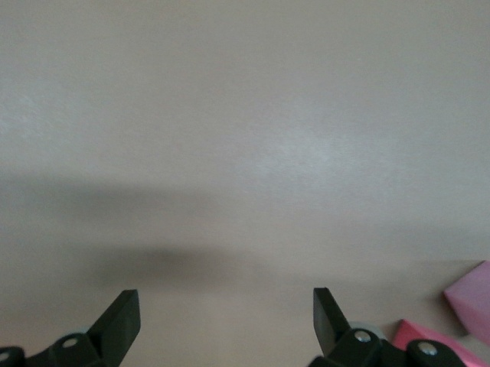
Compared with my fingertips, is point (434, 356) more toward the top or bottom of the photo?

Point (434, 356) is closer to the bottom edge than the fingertips.

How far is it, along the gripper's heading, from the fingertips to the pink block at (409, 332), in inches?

The pink block at (409, 332) lies ahead of the gripper tips, along the gripper axis, by 4.7 in.

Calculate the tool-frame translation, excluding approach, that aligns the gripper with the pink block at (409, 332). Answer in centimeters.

To center the pink block at (409, 332) on the tool axis, the gripper moves 17.7 cm to the right and 10.5 cm down.

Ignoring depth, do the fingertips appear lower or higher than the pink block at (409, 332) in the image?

In the image, the fingertips appear higher than the pink block at (409, 332).

